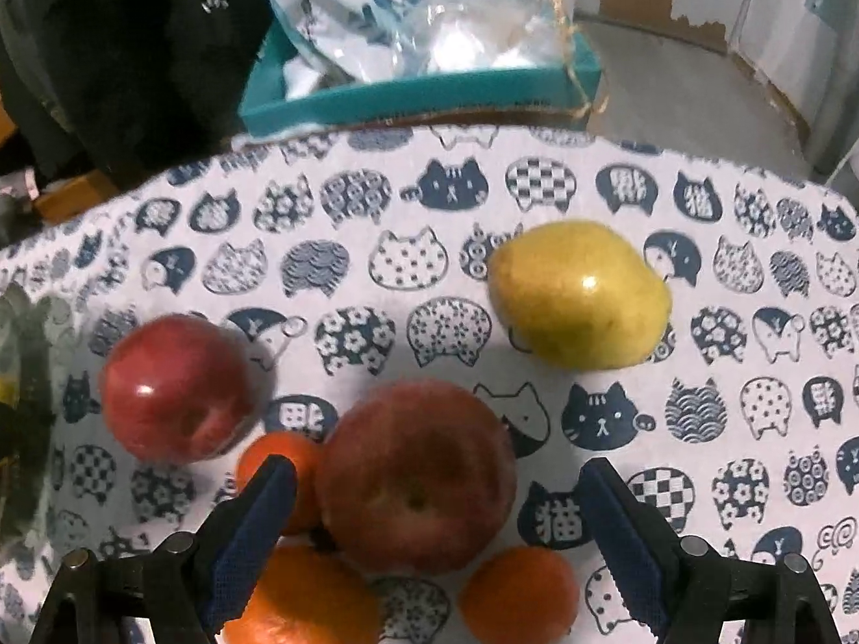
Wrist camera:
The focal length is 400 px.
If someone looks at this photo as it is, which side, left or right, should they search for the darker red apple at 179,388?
Left.

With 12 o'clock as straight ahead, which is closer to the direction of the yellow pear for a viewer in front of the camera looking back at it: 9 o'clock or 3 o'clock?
9 o'clock.

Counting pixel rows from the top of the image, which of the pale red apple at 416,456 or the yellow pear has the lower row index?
The yellow pear.

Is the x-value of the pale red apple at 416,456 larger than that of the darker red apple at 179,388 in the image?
Yes.

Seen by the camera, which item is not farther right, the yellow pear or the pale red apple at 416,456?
The pale red apple.

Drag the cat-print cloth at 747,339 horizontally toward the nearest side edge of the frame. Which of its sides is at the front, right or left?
Right.

